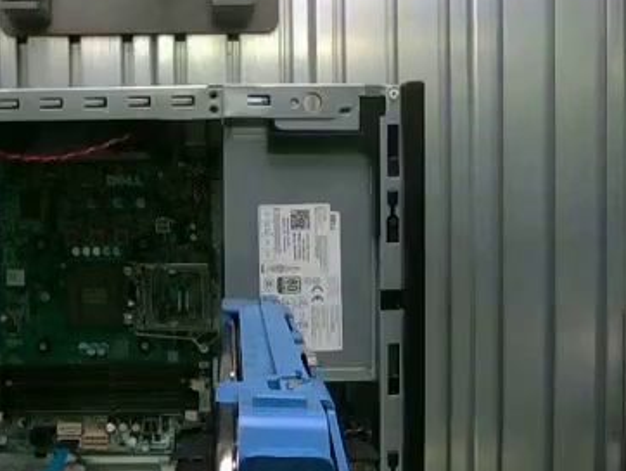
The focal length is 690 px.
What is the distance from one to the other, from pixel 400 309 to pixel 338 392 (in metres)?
0.057

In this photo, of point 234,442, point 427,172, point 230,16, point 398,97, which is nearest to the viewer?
point 234,442

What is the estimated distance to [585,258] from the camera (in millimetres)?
552

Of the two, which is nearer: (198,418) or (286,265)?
(286,265)

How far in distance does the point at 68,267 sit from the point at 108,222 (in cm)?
4.4

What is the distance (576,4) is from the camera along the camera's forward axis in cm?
53.7

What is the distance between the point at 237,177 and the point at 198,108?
0.042 meters

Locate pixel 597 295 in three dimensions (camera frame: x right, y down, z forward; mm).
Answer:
(214, 45, 555)

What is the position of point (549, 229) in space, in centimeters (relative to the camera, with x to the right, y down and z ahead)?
(17.7, -0.5, 54.6)

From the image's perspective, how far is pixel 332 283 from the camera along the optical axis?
363mm

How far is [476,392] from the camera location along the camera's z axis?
0.548m

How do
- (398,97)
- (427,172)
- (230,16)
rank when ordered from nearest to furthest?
(398,97) < (230,16) < (427,172)

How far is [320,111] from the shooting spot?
0.343 metres

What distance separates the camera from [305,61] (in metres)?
0.512

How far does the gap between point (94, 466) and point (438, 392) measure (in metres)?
0.266

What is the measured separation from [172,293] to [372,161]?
200 millimetres

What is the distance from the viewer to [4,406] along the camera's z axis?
1.566 ft

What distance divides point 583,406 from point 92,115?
43.4 cm

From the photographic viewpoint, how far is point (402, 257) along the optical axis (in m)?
0.357

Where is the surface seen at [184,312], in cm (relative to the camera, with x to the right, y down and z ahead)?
(-9.3, 5.5, 48.8)

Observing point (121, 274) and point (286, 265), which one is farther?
point (121, 274)

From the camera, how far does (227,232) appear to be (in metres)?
0.355

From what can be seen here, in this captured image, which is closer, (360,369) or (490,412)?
(360,369)
